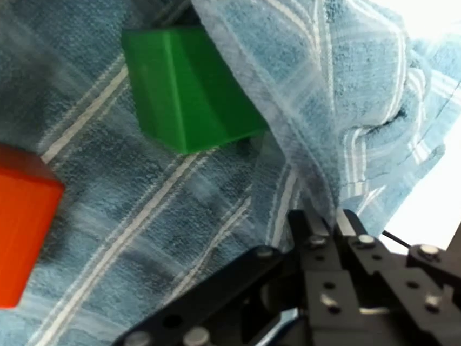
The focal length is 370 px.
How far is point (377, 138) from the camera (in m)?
0.238
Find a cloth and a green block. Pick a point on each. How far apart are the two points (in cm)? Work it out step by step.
Cloth: pixel (17, 71), depth ≈ 15.3 cm
Green block: pixel (198, 113), depth ≈ 15.5 cm
Offset across the image ≈ 7.6 cm
Depth offset = 15.5 − 15.3 = 0.2 cm
Total distance = √(offset across the image² + depth offset²) = √(7.6² + 0.2²) = 7.6 cm
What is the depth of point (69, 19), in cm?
15.8
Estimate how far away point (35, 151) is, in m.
0.168
